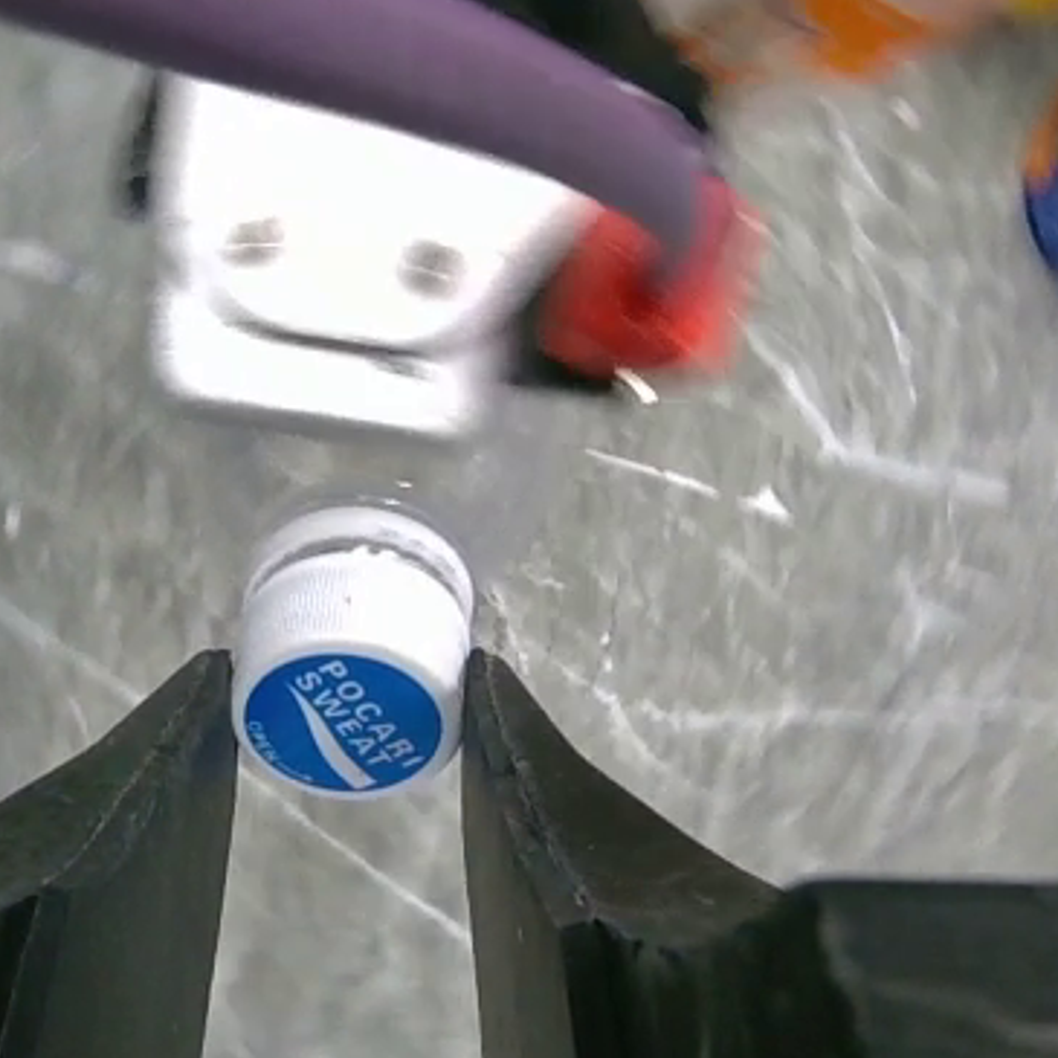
How far does the white cap at pixel <360, 592> lie from the point of view of this shot?
around 137 mm
Measure the width of the white cap at pixel <360, 592> from the image.
around 27 mm
